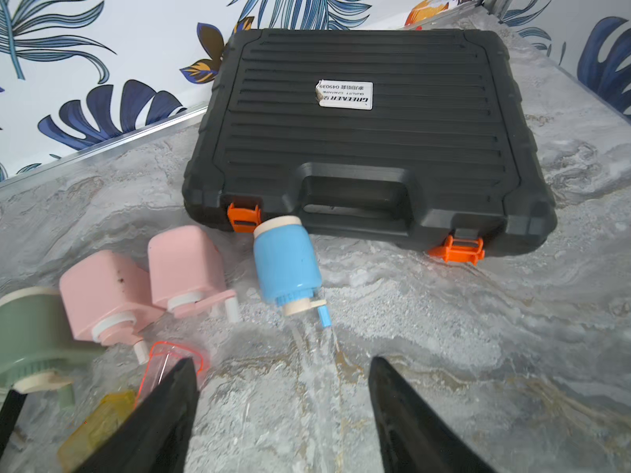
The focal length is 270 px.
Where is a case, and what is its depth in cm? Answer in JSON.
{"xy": [361, 135], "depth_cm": 28.3}
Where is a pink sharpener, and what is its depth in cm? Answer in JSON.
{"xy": [102, 294], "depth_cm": 23.7}
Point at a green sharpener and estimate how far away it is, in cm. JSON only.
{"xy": [29, 340], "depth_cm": 22.4}
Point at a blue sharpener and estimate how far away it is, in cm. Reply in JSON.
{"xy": [286, 262], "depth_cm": 22.9}
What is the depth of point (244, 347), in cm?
28.1
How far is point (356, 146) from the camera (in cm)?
27.8
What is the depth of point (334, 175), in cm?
27.3
